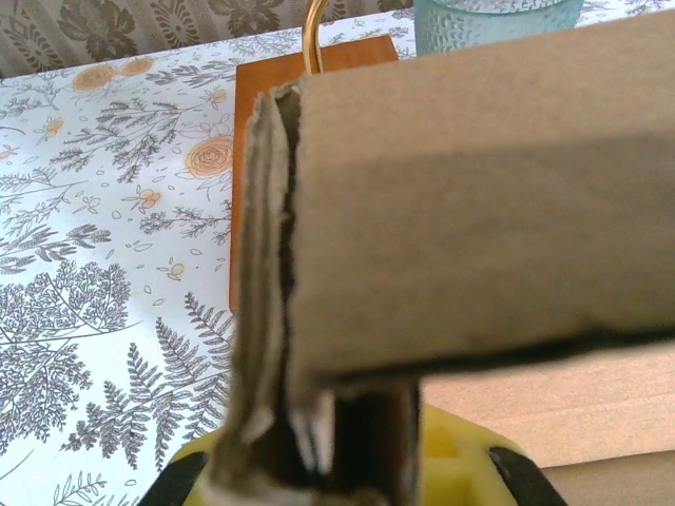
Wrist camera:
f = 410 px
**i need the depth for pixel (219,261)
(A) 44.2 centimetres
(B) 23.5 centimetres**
B

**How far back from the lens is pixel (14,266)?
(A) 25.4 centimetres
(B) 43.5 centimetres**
A

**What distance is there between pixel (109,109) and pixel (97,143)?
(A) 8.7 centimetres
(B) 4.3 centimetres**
B

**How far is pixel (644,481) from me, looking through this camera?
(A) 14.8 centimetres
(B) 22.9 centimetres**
A

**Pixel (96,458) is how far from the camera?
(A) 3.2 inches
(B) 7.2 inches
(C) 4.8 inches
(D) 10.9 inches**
B

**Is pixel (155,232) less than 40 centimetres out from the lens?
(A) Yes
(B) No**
A

